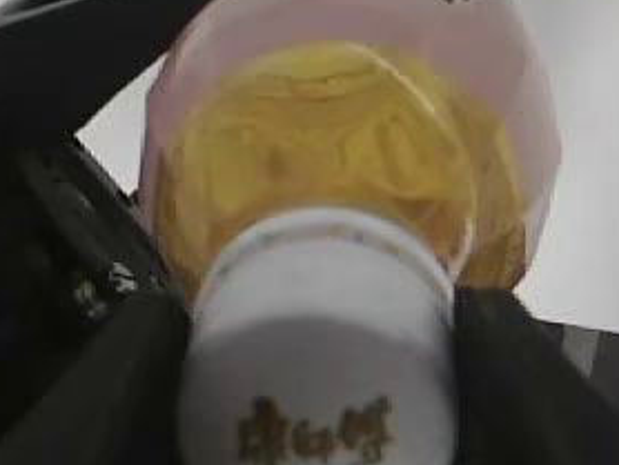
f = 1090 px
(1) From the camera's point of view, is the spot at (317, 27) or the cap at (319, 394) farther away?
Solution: spot at (317, 27)
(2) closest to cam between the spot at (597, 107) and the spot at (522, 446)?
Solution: spot at (522, 446)
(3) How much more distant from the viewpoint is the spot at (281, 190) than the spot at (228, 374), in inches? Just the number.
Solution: 0.9
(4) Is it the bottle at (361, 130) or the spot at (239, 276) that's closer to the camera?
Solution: spot at (239, 276)
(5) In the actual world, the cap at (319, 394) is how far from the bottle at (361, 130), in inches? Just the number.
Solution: 1.5
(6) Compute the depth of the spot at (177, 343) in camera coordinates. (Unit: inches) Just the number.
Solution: 4.4
